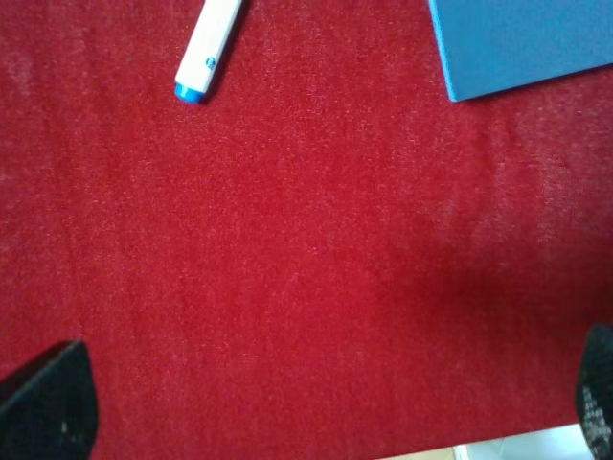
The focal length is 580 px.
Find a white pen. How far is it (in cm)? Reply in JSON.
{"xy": [220, 16], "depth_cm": 30.1}
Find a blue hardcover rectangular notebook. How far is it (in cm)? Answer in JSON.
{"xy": [499, 45], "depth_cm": 29.3}
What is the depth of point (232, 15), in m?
0.30
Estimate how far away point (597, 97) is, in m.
0.31
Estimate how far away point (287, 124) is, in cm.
31.6
